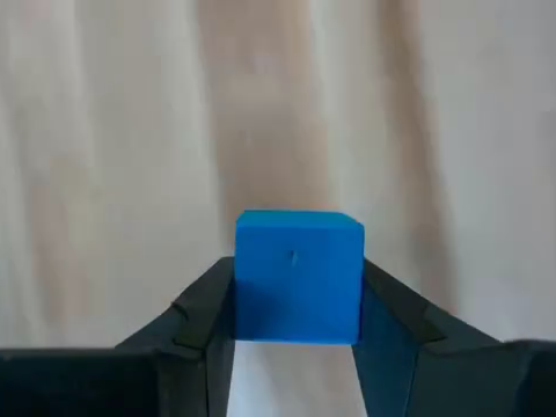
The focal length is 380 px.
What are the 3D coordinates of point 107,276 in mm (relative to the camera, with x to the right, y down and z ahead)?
(-65, 26, 137)

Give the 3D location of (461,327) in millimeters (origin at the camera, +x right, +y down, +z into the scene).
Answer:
(33, 22, 70)

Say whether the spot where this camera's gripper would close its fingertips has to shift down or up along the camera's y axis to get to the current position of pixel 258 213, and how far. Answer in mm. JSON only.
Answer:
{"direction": "up", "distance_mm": 18}

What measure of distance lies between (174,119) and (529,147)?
0.474 feet

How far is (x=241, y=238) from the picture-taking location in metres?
0.089

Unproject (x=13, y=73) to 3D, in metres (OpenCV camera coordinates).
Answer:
(-0.101, -0.052, 0.137)

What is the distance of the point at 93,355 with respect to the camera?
34 millimetres

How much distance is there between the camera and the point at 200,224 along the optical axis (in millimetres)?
142

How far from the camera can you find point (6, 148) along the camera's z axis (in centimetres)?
13.5

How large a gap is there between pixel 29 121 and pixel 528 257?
20.4 cm

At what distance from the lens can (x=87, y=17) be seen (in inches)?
5.56

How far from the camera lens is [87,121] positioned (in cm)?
13.9

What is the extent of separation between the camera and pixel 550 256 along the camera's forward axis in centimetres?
15.8

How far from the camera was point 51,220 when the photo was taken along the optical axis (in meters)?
0.136

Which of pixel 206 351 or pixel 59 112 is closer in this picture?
pixel 206 351

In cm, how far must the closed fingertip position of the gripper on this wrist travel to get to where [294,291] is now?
1.9

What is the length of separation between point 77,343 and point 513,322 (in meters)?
0.171

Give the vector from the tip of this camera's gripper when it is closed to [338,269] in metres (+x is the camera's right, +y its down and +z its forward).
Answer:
(0.011, -0.006, -0.019)

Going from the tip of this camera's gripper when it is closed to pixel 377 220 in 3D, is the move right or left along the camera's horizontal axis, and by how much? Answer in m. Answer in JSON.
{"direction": "right", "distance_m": 0.035}

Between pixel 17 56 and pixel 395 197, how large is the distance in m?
0.157

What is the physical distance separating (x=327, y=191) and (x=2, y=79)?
0.132 meters

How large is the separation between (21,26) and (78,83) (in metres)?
0.031

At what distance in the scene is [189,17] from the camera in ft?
0.478

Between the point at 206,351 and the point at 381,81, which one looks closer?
the point at 206,351

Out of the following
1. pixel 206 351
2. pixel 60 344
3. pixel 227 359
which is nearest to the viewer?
pixel 206 351

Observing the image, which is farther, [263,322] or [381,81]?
[381,81]

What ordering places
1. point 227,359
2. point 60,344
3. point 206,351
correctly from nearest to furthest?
point 206,351
point 227,359
point 60,344
